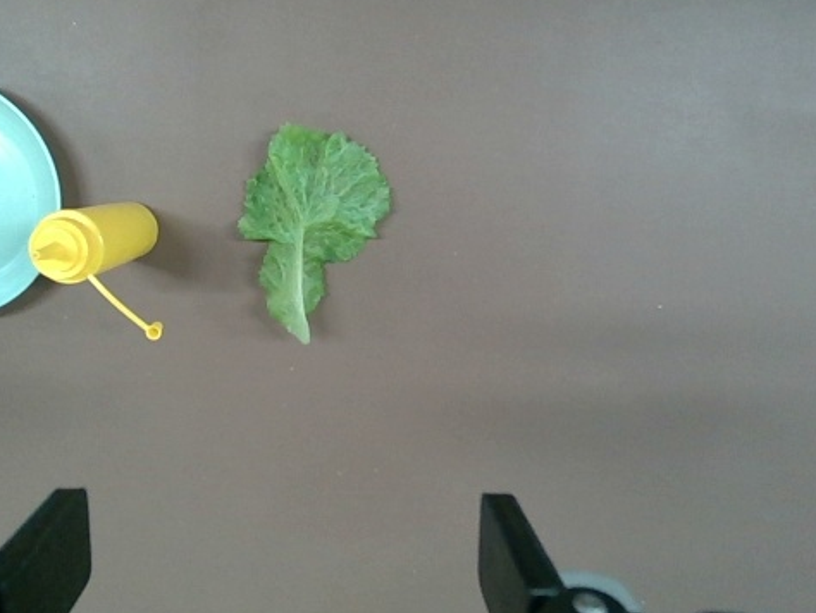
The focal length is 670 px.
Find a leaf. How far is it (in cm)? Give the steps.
Pixel: (321, 195)
Endpoints: (262, 284), (352, 141)
Apparent span = √((352 - 262)² + (284 - 141)²) = 169 px
Actual span ≈ 13.7 cm
Depth = focal length × actual span / apparent span = 670 × 13.7 / 169 = 54.3 cm
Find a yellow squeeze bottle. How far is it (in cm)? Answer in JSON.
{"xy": [76, 245], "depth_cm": 41.0}
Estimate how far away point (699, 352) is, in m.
0.57
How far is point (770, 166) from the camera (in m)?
0.55
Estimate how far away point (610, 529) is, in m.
0.60
